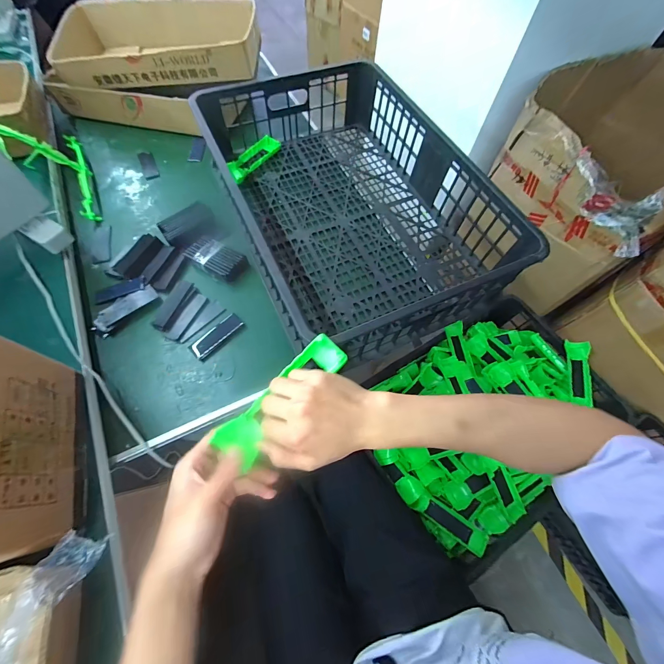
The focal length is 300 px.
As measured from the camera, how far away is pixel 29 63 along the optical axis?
2.735 feet

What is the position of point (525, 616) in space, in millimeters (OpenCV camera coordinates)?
(595, 874, 922)

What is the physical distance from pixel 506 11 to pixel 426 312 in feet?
3.209

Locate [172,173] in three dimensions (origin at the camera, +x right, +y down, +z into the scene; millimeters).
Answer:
(-367, -364, 689)

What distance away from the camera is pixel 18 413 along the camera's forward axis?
0.307 meters

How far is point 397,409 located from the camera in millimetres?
297

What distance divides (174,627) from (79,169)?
82.0 cm

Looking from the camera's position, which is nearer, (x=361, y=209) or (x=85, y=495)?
(x=85, y=495)

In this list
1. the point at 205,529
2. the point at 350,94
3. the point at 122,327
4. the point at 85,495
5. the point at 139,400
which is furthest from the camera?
the point at 350,94

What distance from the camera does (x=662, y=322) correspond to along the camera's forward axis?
85.4cm

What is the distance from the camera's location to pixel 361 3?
5.219ft

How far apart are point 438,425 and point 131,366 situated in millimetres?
460

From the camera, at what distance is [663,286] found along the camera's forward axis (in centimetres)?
82.7

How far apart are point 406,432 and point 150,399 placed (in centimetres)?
38.3

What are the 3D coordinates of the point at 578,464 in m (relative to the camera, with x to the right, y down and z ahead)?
(0.235, 0.126, 0.286)

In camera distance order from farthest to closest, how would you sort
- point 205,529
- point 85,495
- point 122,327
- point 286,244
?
point 286,244 > point 122,327 > point 85,495 > point 205,529

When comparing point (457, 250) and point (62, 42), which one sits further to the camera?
point (62, 42)

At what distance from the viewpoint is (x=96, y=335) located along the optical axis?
0.509 metres

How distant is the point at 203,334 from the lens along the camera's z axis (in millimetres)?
508

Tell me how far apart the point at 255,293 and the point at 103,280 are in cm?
28.3

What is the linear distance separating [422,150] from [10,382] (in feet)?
2.390

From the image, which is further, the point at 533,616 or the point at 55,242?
the point at 533,616

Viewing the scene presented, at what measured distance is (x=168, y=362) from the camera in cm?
47.8
